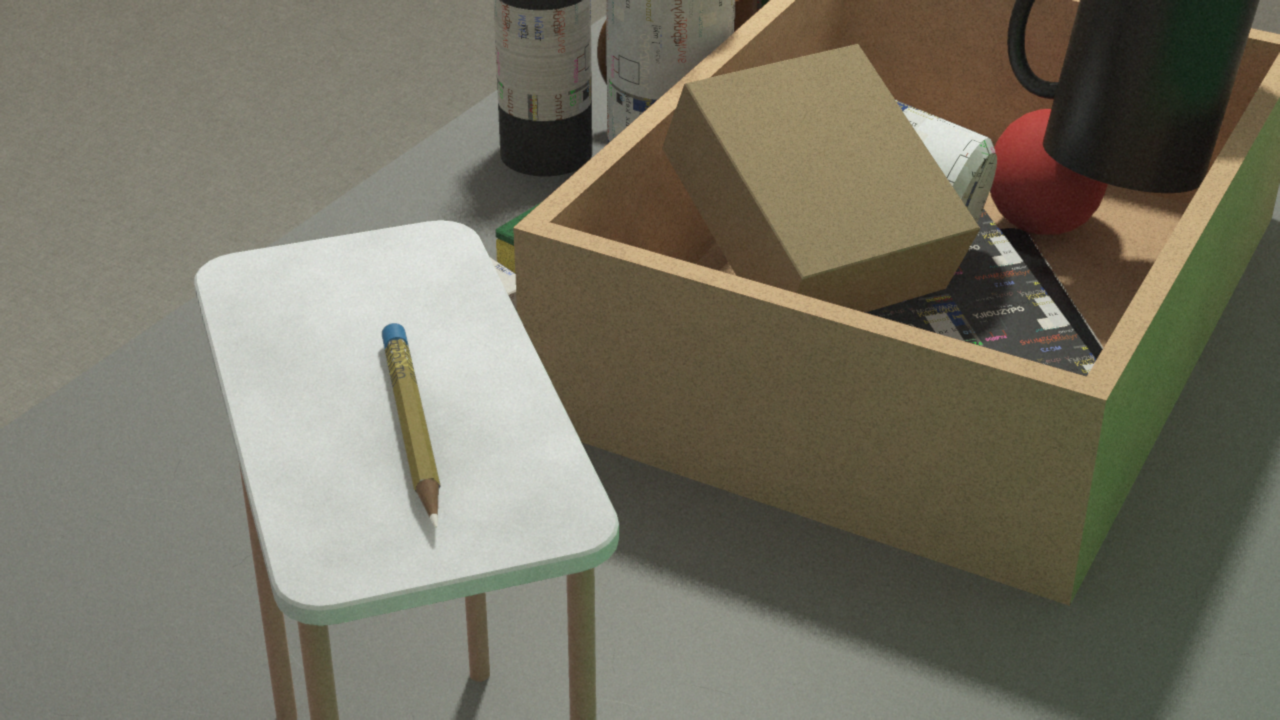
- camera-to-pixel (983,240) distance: 111.9 centimetres.
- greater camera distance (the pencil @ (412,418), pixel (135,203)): Pixel (135,203).
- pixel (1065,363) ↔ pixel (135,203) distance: 167.0 centimetres.
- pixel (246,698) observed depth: 86.0 centimetres.
